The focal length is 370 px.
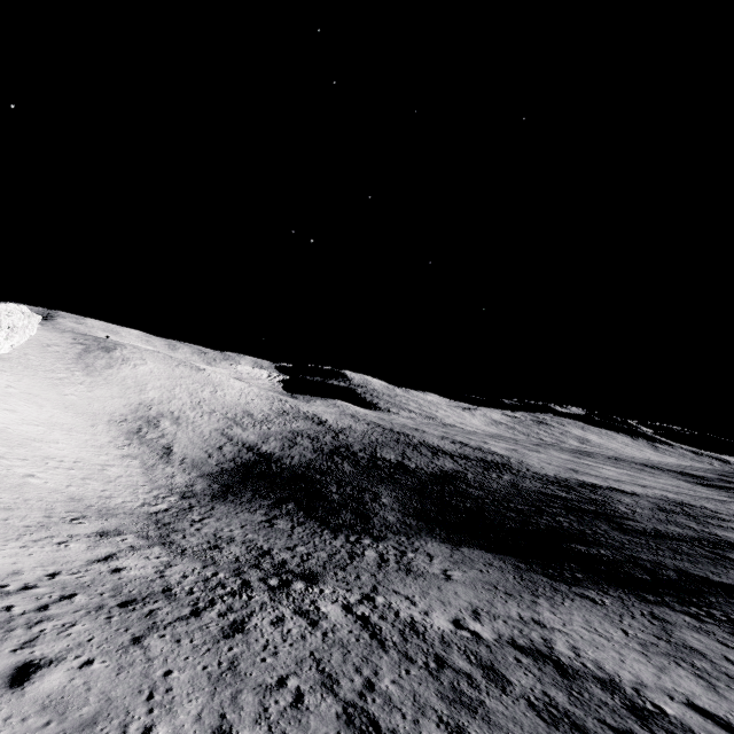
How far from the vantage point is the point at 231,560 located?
23359mm

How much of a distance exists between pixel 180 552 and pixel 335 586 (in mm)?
10627

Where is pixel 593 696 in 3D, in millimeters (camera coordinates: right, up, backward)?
(7295, -10620, -11820)

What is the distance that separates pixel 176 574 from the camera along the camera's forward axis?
19266 mm

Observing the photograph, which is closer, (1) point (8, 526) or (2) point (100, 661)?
(2) point (100, 661)

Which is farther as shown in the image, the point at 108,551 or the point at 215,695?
the point at 108,551

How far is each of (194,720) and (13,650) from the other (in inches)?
232

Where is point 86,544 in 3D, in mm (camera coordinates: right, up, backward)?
(-16463, -10403, -21547)

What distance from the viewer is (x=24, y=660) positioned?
9797mm

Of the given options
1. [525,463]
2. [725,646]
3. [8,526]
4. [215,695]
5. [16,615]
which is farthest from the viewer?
[525,463]

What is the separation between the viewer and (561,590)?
74.3ft

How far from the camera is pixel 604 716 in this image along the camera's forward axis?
35.6 feet

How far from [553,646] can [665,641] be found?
19.2ft

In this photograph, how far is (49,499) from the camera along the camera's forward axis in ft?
96.6

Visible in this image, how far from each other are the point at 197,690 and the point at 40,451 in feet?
134

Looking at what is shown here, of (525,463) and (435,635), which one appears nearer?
(435,635)

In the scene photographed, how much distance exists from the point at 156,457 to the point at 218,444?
11.0 m

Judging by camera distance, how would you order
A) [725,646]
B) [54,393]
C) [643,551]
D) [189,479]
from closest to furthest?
[725,646] < [643,551] < [189,479] < [54,393]

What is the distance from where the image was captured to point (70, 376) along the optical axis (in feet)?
204

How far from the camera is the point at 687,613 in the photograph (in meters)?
19.9

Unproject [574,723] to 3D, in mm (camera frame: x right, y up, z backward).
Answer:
(5852, -10067, -10375)

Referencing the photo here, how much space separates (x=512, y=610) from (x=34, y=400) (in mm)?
61667

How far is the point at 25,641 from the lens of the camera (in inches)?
420
